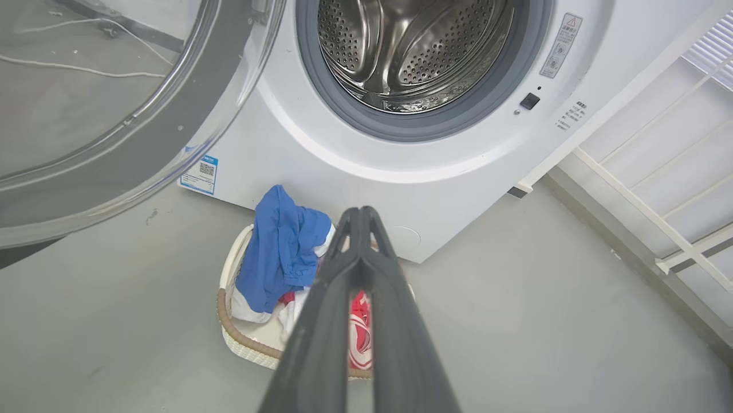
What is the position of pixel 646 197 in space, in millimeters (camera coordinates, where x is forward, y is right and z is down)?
(1490, 1576, -11)

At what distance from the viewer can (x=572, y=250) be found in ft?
4.059

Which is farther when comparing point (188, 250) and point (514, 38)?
point (188, 250)

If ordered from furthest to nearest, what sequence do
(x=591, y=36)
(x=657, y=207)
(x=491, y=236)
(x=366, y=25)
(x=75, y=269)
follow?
(x=657, y=207), (x=491, y=236), (x=366, y=25), (x=75, y=269), (x=591, y=36)

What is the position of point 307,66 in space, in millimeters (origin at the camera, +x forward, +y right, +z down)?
(425, -86, -201)

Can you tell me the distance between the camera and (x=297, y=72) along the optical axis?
0.428 metres

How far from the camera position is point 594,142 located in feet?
5.223

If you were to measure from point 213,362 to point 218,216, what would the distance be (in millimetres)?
291

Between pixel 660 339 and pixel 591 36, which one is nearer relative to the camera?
pixel 591 36

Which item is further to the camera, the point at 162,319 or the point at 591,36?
the point at 162,319

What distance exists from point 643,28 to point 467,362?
69.0cm

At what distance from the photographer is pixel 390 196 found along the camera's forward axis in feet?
1.882

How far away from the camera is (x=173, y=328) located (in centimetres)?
45.0

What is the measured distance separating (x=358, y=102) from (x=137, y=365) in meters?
0.528

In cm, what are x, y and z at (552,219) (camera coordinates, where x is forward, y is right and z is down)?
(136.0, 92.7, 10.4)

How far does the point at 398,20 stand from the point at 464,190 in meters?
0.473

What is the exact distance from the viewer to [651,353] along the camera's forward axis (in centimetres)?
98.1

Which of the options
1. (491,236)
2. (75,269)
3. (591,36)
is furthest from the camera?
(491,236)

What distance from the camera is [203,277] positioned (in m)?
0.520

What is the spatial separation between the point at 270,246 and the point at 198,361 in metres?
0.212

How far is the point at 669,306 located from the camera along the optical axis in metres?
1.279

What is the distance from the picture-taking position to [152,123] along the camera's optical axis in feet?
0.890

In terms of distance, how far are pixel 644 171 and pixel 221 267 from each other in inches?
80.79
